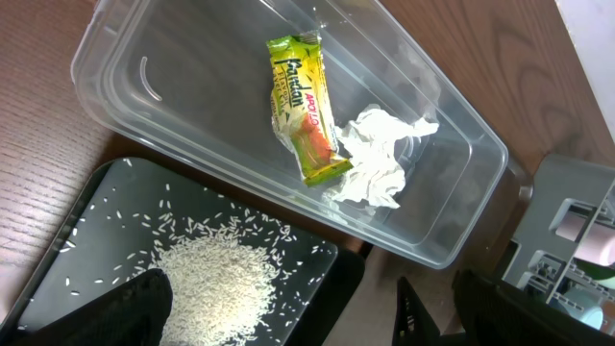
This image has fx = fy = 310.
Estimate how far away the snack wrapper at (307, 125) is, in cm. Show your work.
Real size: about 12.7 cm
Endpoints: (285, 36), (321, 182)
Size in the image = sqrt((321 - 285)^2 + (182 - 36)^2) = 150 px
Depth = focal length * real size / size in the image = 310 * 12.7 / 150 = 26.2 cm
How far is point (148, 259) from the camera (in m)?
0.260
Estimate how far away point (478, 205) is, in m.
0.296
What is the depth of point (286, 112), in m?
0.268
